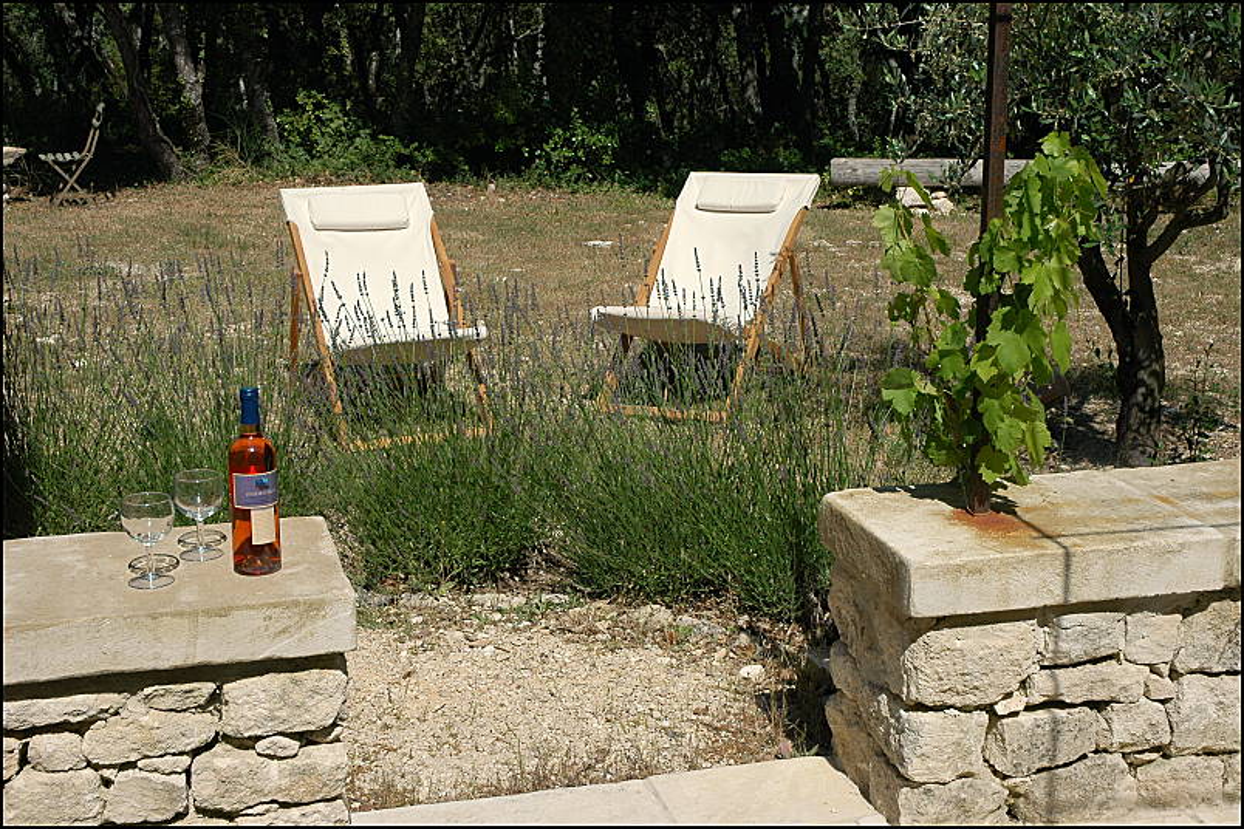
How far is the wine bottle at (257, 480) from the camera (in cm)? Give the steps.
Opposite edges: (249, 386), (260, 576)
True size: about 34.8 cm
Apparent size = sqrt((260 - 249)^2 + (576 - 386)^2) = 190 px
Focal length: about 1400 px
Distance = focal length * true size / apparent size = 1400 * 34.8 / 190 = 256.4 cm
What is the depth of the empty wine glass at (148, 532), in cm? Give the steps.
Opposite edges: (146, 491), (146, 590)
True size: about 18.4 cm
Apparent size = 590 - 491 = 99 px
Distance = focal length * true size / apparent size = 1400 * 18.4 / 99 = 260.2 cm
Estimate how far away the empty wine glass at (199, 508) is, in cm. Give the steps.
Opposite edges: (196, 468), (203, 561)
True size: about 17.9 cm
Apparent size = sqrt((203 - 196)^2 + (561 - 468)^2) = 93 px
Distance = focal length * true size / apparent size = 1400 * 17.9 / 93 = 269.5 cm
